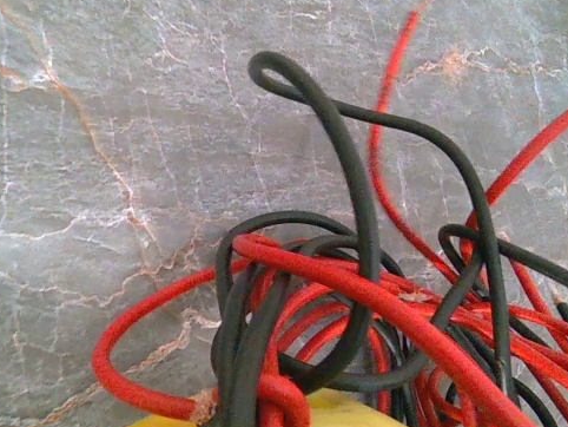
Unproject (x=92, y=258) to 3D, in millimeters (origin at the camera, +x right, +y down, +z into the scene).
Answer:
(-43, 10, 102)

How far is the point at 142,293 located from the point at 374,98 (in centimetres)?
10.5

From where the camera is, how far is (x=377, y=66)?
169 mm

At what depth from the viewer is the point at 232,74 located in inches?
5.28

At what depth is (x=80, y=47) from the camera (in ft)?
0.365

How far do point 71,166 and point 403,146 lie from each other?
0.367ft

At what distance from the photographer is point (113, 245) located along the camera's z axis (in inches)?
4.15

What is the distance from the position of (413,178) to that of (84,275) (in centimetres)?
11.5

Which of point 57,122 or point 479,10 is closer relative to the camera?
point 57,122

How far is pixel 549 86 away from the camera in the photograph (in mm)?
237

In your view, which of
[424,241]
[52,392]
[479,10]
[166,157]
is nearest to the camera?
[52,392]

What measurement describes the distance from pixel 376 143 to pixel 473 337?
0.071m

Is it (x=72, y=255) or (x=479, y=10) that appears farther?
(x=479, y=10)

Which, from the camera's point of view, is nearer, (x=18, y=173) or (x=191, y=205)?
(x=18, y=173)

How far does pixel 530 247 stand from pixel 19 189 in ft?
0.630

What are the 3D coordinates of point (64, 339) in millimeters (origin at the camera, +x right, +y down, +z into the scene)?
(-47, 27, 95)

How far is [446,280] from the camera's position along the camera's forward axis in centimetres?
16.6

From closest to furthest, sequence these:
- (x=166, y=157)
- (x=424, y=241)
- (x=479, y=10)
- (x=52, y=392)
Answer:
1. (x=52, y=392)
2. (x=166, y=157)
3. (x=424, y=241)
4. (x=479, y=10)

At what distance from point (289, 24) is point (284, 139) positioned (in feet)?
0.130

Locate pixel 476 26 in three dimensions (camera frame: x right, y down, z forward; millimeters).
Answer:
(84, -82, 211)

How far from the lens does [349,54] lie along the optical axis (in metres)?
0.163

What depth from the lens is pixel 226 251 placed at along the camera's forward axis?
0.104 metres

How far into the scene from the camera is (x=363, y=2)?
17.2 cm
